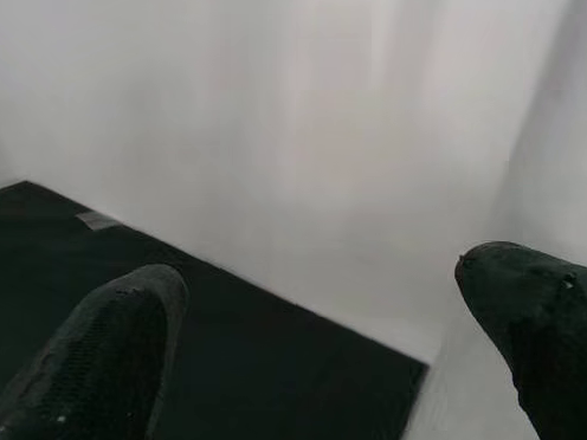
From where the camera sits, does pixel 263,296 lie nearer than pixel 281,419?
nope
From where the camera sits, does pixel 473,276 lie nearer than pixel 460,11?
yep
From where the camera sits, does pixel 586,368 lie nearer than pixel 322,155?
yep
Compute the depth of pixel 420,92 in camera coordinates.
about 15.0 inches
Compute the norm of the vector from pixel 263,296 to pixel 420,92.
about 9.6 inches
